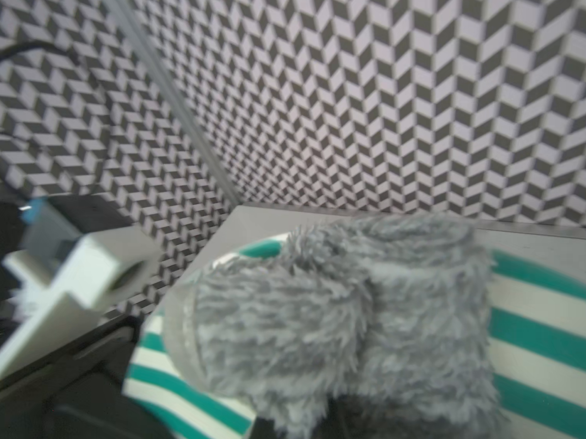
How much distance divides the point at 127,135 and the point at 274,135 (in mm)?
315

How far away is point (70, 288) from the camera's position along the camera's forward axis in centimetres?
10.3

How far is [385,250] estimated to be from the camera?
0.067 m

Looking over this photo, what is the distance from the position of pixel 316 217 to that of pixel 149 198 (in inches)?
15.71

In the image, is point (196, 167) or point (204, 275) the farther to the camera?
point (196, 167)

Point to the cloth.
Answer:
(334,324)

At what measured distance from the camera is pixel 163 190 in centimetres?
61.6

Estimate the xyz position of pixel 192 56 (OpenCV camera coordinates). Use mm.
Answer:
(-194, -292, 487)

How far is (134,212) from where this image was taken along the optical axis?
563 mm

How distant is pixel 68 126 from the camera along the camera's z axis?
44.4 cm

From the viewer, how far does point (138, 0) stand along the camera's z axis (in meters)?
0.454

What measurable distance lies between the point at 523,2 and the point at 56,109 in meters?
0.657

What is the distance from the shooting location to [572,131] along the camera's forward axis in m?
0.324

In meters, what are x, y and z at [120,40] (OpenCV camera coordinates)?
(-0.335, -0.324, 0.482)

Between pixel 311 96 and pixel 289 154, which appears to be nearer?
pixel 311 96

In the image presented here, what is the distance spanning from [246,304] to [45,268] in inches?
4.09

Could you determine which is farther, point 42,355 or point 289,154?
point 289,154

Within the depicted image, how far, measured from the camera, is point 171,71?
532 mm
